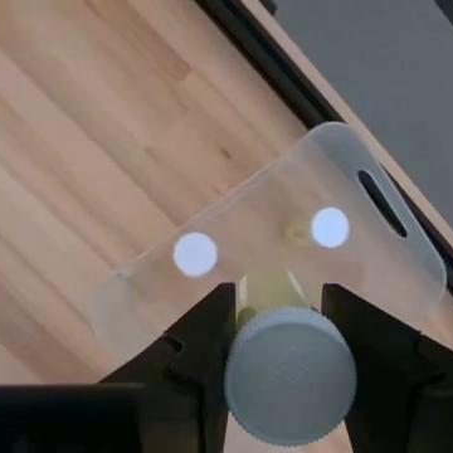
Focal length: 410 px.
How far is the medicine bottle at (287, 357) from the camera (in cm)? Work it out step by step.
Real size: about 2.4 cm
Edge pixels: (230, 349), (355, 368)
Apparent size = sqrt((355 - 230)^2 + (368 - 349)^2) = 126 px
Depth = focal length * real size / apparent size = 410 * 2.4 / 126 = 7.8 cm
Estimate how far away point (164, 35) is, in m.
0.313
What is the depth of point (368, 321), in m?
0.081
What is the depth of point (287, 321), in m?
0.077
